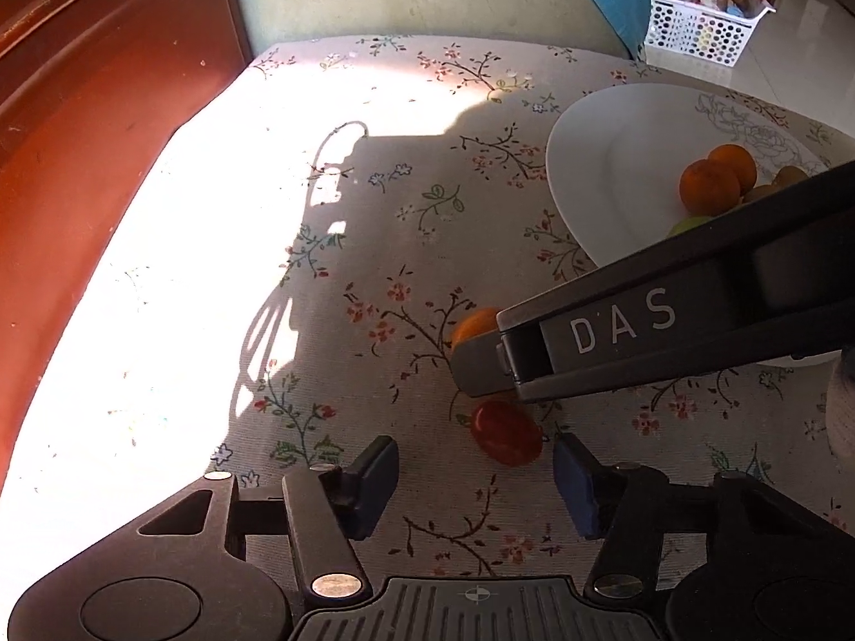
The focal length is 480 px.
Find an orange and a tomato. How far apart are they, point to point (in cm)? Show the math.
Orange: pixel (734, 156), depth: about 22.1 cm
Tomato: pixel (504, 432), depth: about 16.3 cm
Offset across the image: about 18.1 cm
Depth offset = 22.1 - 16.3 = 5.8 cm
Total distance = sqrt(offset across the image^2 + depth offset^2) = sqrt(18.1^2 + 5.8^2) = 19.0 cm
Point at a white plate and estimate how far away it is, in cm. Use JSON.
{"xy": [619, 151], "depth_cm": 24.9}
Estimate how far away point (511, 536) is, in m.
0.156
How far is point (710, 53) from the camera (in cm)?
100.2
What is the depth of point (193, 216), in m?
0.232
